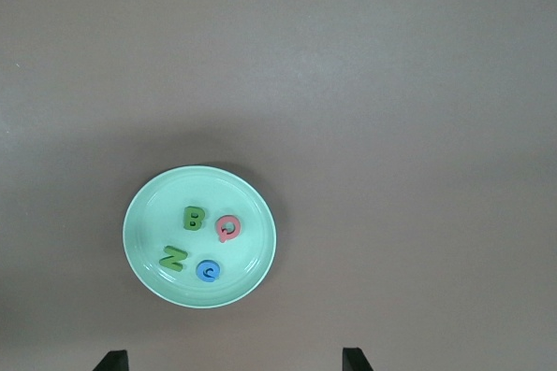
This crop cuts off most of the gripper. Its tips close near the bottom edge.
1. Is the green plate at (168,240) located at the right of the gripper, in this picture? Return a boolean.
False
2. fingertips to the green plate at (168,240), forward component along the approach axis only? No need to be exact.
About 33 centimetres along the axis.
